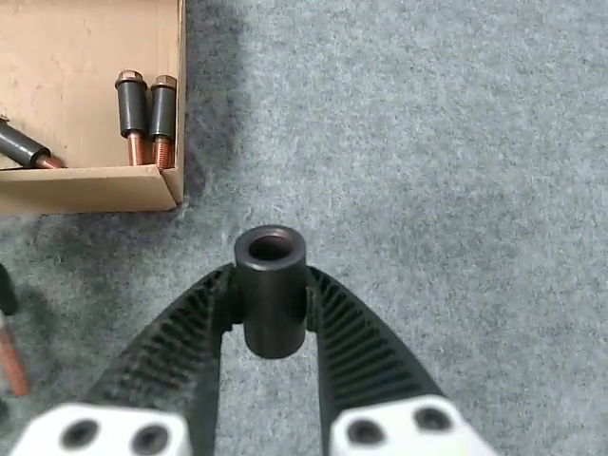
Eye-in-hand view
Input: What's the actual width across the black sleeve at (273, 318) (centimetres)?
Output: 1.8 cm.
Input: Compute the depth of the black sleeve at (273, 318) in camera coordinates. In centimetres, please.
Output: 12.3 cm.
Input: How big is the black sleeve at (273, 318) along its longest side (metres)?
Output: 0.042 m.
